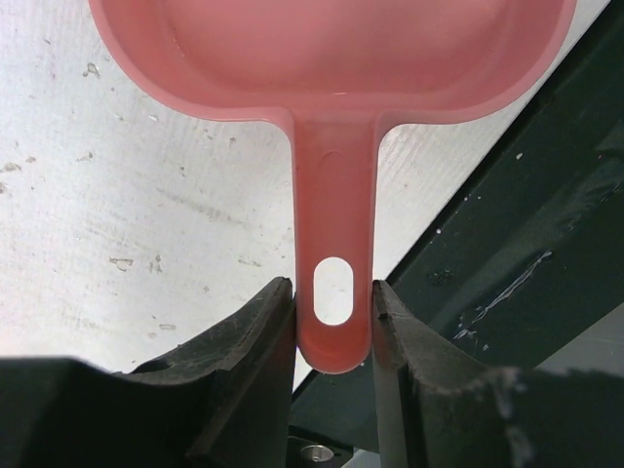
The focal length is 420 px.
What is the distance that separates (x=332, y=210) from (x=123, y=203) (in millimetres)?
155

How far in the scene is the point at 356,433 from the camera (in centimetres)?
37.0

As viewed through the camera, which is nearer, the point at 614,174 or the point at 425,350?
the point at 425,350

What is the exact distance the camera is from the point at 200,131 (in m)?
0.208

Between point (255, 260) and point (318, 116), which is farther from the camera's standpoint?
point (255, 260)

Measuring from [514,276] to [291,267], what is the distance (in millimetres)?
134

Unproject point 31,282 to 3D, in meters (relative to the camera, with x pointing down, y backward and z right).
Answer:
(0.031, -0.285, -0.180)

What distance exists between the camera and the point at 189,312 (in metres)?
0.290

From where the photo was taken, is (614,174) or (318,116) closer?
(318,116)

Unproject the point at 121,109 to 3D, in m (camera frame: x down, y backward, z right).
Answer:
(-0.058, -0.205, -0.089)

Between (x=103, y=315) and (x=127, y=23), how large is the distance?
227mm

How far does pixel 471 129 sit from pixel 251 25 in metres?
0.109

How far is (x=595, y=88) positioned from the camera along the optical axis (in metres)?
0.175

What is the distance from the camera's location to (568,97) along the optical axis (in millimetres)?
179

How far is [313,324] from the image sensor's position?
0.135 m

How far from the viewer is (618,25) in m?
0.160

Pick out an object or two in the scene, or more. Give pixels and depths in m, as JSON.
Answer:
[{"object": "dustpan", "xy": [335, 58], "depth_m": 0.140}]

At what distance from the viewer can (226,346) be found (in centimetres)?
8.7
